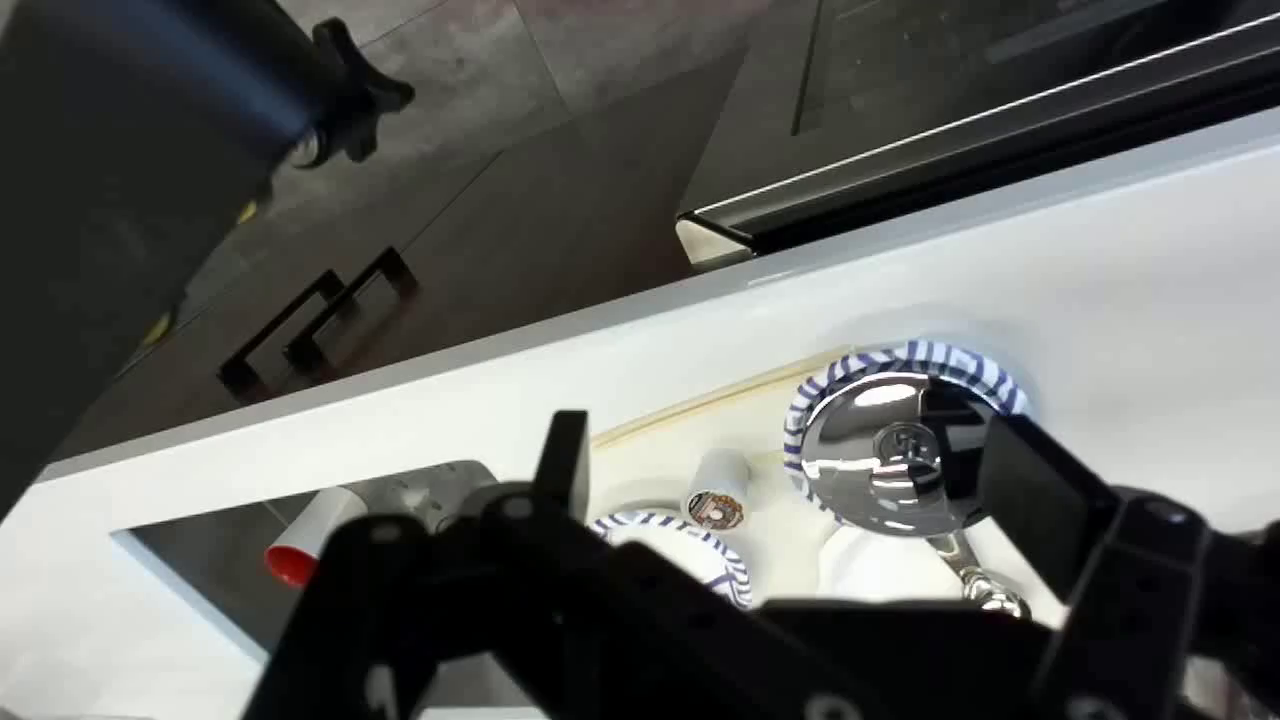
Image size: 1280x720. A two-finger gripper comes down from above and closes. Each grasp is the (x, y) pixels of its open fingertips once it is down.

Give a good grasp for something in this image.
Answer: [[677, 470], [767, 492]]

